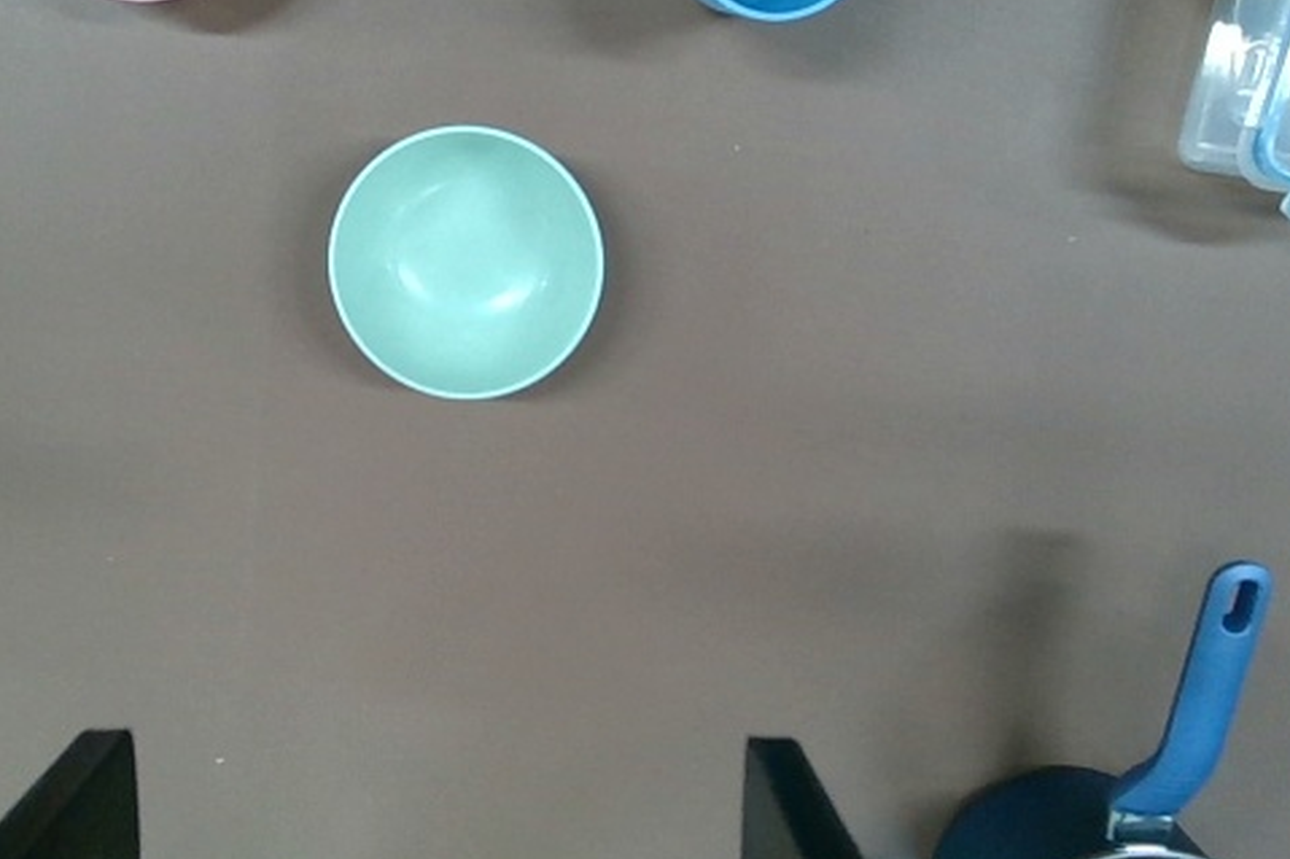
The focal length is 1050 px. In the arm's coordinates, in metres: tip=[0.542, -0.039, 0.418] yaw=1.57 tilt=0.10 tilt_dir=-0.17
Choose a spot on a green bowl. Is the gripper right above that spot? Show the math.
Green bowl: pixel (467, 241)
Spot straight below the gripper: (503, 332)
Gap right in the image: about -0.019 m
Gap up in the image: about 0.047 m
Image right, in the arm's axes = (cos(yaw), sin(yaw)) = (cos(1.57), sin(1.57)) = (0.001, 1.000)
Image up, in the arm's axes = (-sin(yaw), cos(yaw)) = (-1.000, 0.001)
Move = gap right * image right + gap up * image up = -0.019 * (0.001, 1.000) + 0.047 * (-1.000, 0.001) = (-0.047, -0.019) m
Target = tip + move = (0.542, -0.039) + (-0.047, -0.019) = (0.495, -0.058) m
Distance to move = sqrt((-0.047)^2 + (-0.019)^2) = 0.051 m
Lined up (within 0.02 m)? 0.051 >= 0.02, so no
